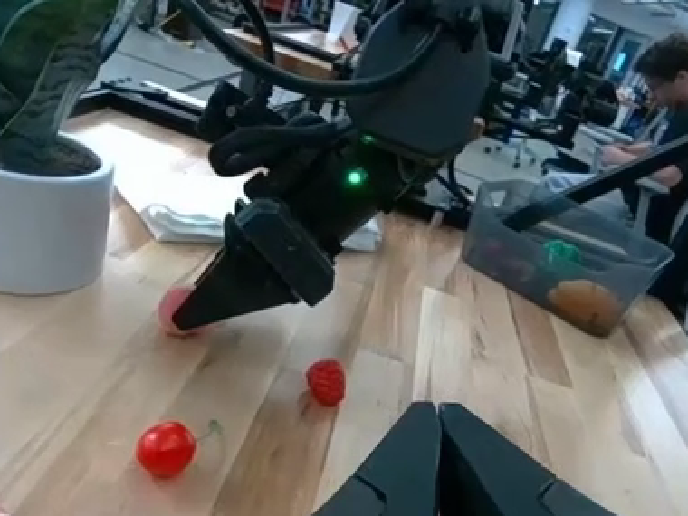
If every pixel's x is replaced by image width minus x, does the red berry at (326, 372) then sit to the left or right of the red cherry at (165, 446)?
left
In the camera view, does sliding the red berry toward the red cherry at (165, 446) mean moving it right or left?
left
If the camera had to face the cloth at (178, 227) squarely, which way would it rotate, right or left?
left
